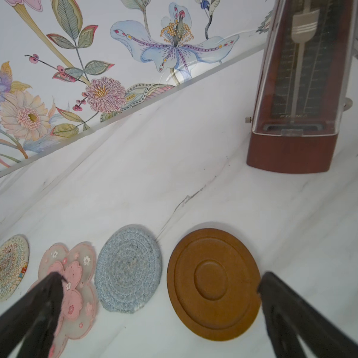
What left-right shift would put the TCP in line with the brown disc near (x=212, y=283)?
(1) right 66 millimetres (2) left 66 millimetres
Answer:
(1) right 66 millimetres
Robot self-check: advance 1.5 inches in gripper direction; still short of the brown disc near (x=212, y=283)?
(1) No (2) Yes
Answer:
(2) Yes
